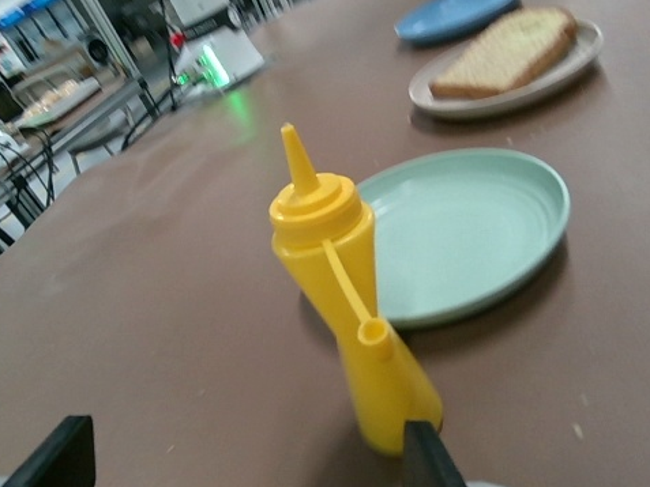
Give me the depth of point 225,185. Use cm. Point 225,185 sits about 67.7 cm away.
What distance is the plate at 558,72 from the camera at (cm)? About 55.4 cm from the camera.
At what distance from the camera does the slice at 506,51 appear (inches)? That's 23.3 in.
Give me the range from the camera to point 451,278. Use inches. Estimated at 14.4 in.
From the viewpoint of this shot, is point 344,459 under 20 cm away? no
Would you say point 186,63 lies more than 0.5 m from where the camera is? yes
